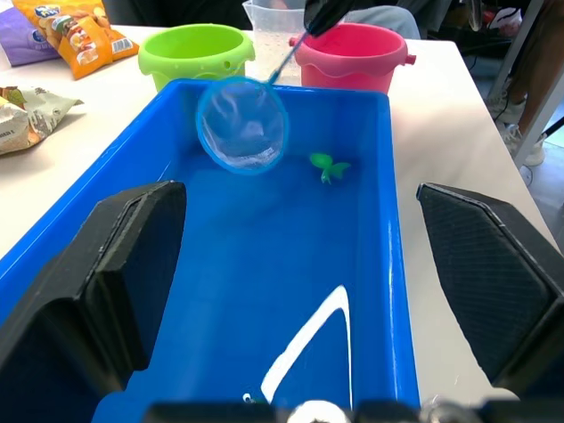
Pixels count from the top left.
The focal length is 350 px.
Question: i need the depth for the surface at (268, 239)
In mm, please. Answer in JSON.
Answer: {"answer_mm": 251}

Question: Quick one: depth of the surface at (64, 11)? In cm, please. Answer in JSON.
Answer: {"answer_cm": 49.7}

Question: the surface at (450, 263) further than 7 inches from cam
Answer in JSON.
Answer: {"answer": false}

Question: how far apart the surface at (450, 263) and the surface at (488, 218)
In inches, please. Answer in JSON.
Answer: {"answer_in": 0.7}

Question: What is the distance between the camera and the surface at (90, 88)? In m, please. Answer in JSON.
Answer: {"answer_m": 0.482}

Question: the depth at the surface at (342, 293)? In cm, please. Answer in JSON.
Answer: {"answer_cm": 21.5}

